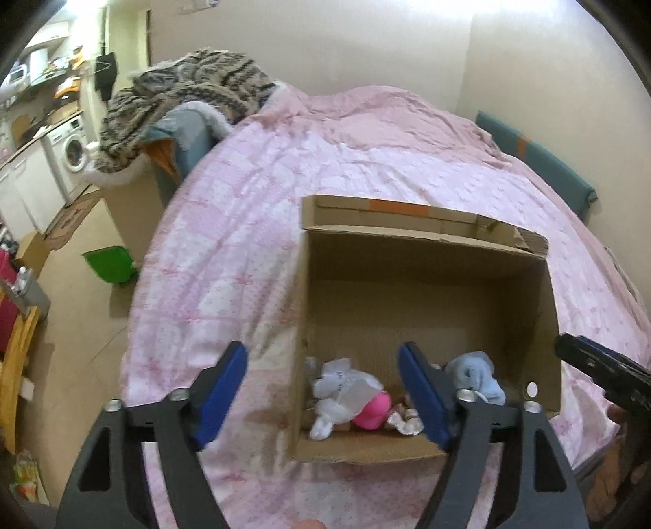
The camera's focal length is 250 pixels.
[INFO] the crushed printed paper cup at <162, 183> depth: not in this picture
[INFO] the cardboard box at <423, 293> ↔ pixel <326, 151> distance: 58.2 cm
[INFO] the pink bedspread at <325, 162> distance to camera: 64.5 cm
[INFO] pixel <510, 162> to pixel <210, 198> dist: 119.7 cm
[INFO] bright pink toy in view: yep
